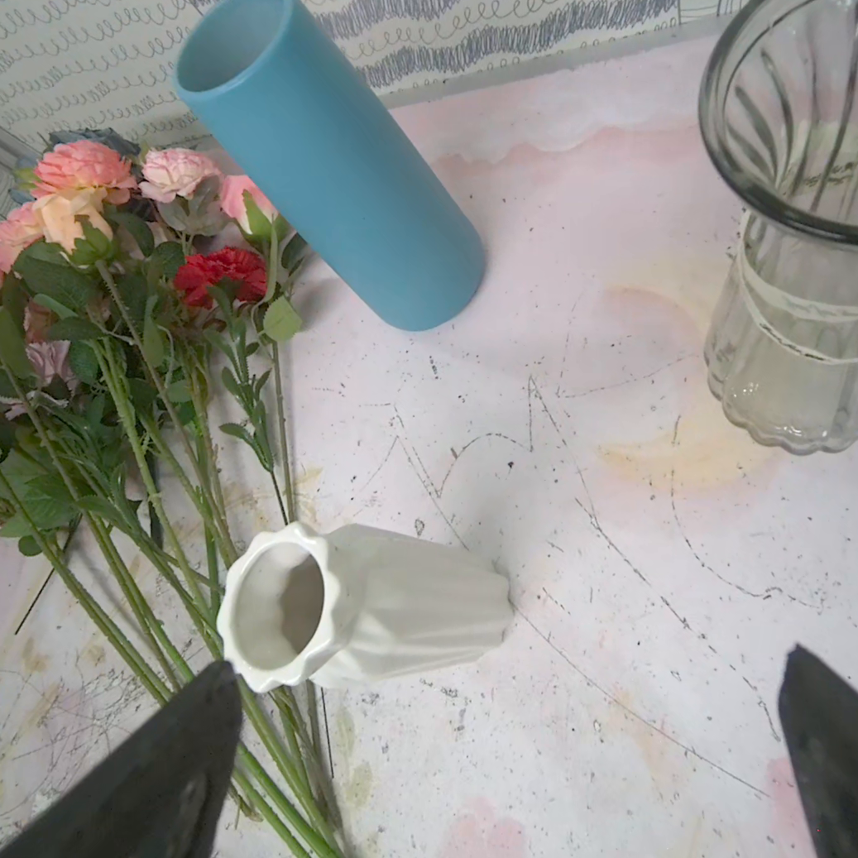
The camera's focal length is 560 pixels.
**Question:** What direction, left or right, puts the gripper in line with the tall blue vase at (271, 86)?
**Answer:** left

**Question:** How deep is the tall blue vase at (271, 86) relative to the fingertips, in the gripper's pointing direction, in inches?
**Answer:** 8.6

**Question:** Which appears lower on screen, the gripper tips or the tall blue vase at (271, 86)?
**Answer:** the gripper tips

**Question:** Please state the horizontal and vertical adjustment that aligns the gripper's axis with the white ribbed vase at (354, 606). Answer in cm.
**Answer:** left: 5.3, down: 6.8

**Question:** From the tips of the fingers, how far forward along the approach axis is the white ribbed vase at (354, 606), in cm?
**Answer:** 7.6

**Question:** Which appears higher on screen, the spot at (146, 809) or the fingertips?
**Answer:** the fingertips

